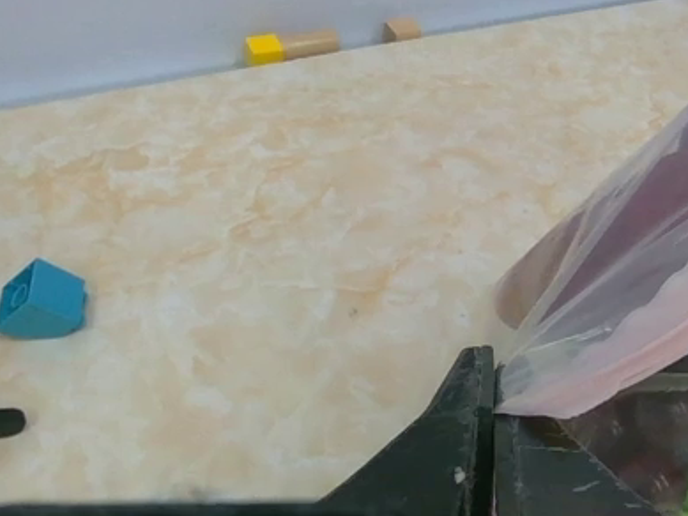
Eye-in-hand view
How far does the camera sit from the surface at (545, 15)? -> 29.9 in
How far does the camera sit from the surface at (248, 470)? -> 15.5 in
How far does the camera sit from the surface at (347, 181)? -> 21.5 in
